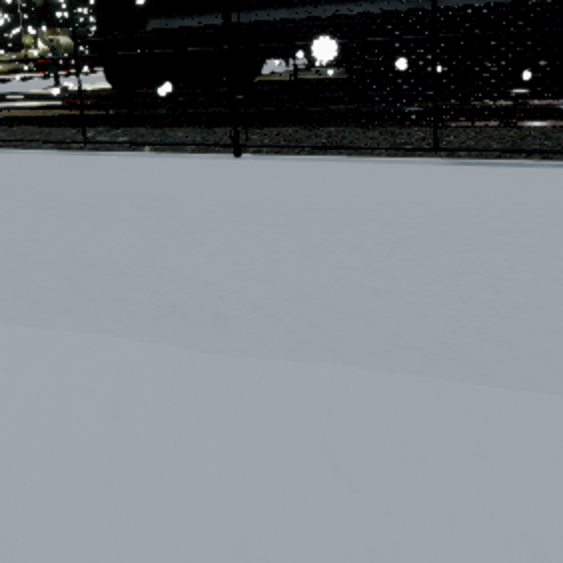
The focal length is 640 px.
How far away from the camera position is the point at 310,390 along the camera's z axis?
1.92 meters

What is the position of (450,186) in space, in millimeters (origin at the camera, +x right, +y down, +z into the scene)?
(1289, -754, 4851)

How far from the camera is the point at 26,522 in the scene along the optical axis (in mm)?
1492

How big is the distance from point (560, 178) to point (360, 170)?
1.62m

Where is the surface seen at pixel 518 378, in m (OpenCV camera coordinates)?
(1.01, 0.38, 2.89)

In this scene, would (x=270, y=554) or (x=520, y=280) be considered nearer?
(x=270, y=554)

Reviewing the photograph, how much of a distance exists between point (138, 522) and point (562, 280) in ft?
8.43

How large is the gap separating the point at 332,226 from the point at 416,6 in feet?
25.1

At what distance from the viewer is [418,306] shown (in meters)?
3.37

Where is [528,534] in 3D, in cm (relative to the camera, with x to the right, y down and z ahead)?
(48, 47, 139)

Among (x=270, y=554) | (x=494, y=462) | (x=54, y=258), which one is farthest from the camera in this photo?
(x=54, y=258)

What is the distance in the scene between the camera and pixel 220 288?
3.80 metres

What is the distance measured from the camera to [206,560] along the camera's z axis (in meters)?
1.36

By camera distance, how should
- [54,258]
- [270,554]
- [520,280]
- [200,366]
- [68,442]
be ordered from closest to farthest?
[270,554], [68,442], [200,366], [520,280], [54,258]

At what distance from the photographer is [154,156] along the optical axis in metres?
7.00

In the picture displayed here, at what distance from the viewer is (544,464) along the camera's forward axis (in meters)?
1.58

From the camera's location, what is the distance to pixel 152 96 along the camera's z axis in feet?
43.6

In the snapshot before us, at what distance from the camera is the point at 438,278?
138 inches

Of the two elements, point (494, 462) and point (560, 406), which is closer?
point (494, 462)

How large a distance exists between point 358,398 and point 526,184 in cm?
353

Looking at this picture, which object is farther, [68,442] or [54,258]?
[54,258]

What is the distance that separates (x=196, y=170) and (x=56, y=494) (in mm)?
4718

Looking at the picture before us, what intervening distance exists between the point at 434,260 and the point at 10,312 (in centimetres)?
250
